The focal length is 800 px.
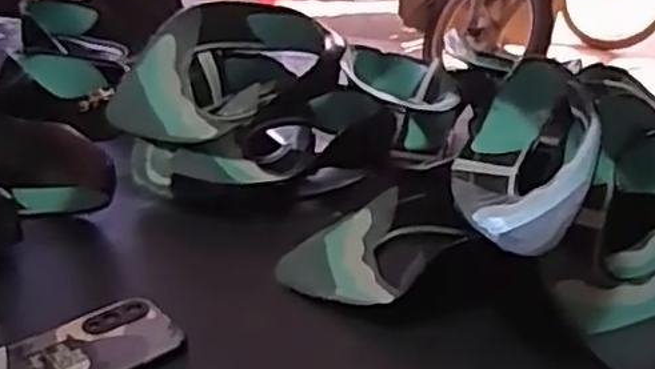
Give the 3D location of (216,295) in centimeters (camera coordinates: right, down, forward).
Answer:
(-9.3, 9.5, 68.9)

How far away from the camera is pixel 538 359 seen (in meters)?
0.63

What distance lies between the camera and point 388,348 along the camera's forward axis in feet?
2.11

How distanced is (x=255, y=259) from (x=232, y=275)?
1.26 inches

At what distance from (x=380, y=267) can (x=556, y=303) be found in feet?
0.55

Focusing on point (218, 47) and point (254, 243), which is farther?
point (218, 47)

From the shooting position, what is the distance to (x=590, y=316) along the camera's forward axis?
642 mm

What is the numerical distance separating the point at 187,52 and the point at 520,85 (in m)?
0.36

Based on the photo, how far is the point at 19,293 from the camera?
0.69 metres

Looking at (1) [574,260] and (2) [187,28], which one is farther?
(2) [187,28]

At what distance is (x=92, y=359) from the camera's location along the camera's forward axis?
60.2 cm

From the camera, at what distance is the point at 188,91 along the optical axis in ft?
2.89

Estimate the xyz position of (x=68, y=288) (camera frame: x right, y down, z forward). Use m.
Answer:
(-0.221, 0.090, 0.705)

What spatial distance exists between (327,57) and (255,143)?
0.12m

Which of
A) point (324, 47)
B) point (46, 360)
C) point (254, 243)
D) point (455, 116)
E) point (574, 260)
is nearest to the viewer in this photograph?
point (46, 360)

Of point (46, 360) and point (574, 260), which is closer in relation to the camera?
point (46, 360)

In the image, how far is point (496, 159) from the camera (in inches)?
30.15

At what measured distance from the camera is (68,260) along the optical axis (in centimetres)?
72.8

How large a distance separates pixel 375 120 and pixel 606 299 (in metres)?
0.33

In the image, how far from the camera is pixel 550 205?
638mm

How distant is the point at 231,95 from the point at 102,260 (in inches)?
10.45

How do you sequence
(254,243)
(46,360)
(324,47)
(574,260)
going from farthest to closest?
1. (324,47)
2. (254,243)
3. (574,260)
4. (46,360)

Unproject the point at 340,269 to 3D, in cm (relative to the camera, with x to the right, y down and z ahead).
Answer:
(1.3, 7.7, 71.5)
